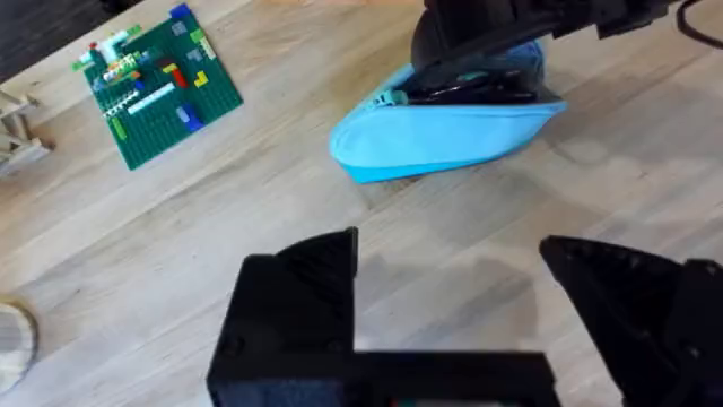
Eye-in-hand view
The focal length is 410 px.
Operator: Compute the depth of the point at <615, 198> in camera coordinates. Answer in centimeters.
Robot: 43.4 centimeters
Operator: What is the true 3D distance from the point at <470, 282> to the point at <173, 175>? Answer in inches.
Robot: 14.4 inches
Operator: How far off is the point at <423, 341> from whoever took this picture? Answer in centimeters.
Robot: 42.7 centimeters
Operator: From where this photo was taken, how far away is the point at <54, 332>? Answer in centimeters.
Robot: 47.2 centimeters
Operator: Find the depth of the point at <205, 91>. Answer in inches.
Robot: 20.0 inches
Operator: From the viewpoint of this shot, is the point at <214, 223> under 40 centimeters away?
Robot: no
